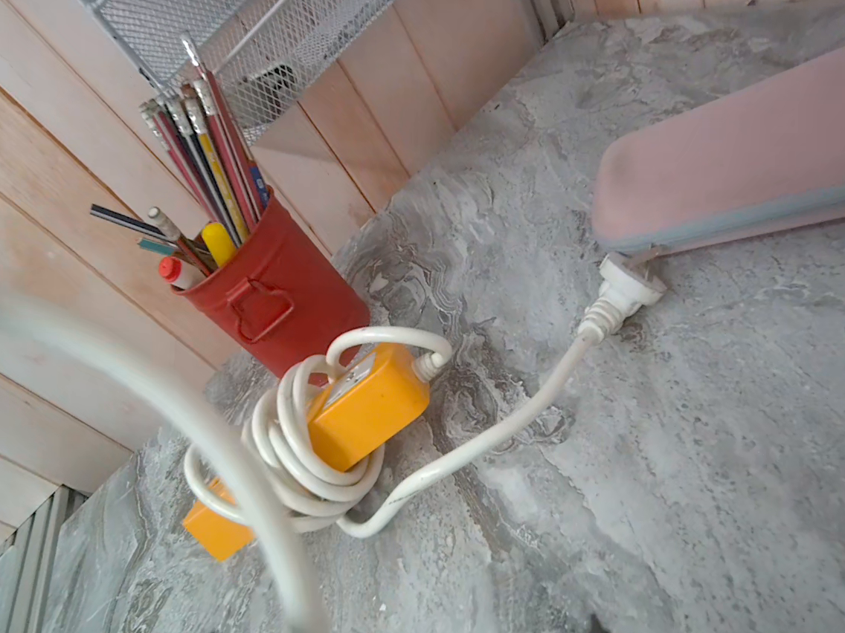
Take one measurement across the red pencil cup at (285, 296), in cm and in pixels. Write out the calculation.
True size ≈ 8.1 cm
Endpoints: (239, 343), (324, 257)
Size in the image = √((324 - 239)² + (343 - 257)²) = 121 px
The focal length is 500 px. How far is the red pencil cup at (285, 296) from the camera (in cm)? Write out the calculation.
Depth = focal length × true size / size in the image = 500 × 8.1 / 121 = 33.5 cm
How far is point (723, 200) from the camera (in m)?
0.229
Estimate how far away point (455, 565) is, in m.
0.238
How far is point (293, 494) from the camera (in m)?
0.253
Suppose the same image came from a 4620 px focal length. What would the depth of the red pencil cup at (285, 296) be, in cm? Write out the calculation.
Depth = focal length × true size / size in the image = 4620 × 8.1 / 121 = 309.3 cm
